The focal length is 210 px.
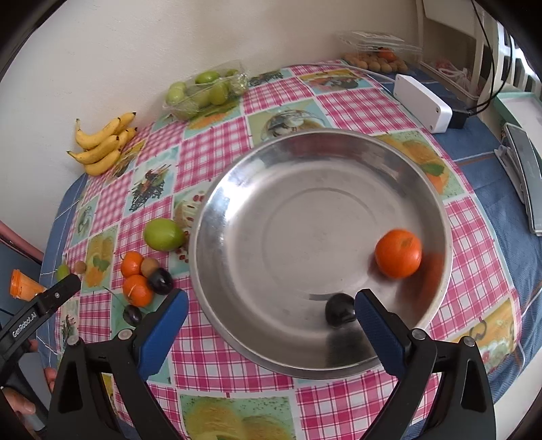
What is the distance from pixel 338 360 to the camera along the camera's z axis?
0.408ft

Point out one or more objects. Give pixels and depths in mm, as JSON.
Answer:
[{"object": "dark cherry", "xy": [339, 313], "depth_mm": 142}, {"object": "tangerine", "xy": [398, 253], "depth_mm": 135}, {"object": "white box", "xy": [422, 102], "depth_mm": 199}, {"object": "steel bowl", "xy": [237, 190], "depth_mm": 225}]

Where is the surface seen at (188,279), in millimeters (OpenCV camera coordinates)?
(-89, 51, 211)

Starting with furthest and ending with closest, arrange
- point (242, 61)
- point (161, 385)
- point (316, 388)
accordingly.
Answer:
point (242, 61), point (161, 385), point (316, 388)

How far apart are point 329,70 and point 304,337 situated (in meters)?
0.500

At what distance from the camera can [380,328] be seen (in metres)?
0.077

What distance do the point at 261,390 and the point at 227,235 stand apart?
15.7 cm

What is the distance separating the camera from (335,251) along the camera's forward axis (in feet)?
0.603

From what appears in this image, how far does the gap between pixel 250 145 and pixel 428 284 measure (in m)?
0.273

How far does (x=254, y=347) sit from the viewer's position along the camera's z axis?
138 millimetres

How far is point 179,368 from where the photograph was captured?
0.168 metres

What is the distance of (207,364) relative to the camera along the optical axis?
166 millimetres

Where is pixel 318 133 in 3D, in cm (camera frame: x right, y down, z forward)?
(5.5, -11.1, 21.0)

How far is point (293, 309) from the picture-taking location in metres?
0.172

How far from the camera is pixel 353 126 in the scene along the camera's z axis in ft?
0.812

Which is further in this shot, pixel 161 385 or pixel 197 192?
pixel 197 192

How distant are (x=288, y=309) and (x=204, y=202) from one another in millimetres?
134

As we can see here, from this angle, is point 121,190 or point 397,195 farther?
point 121,190
